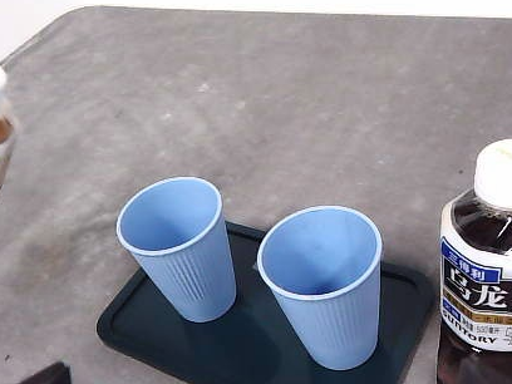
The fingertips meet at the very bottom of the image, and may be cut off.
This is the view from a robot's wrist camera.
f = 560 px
Prompt: Still short of the tray at (245, 357) after the jaws advance 46 centimetres straight ahead?
Response: no

Prompt: Still short of the bottle at (507, 232) after the jaws advance 7 centimetres straight ahead?
Response: yes

Prompt: Do you need to move left to be aligned with the bottle at (507, 232)?
Response: no

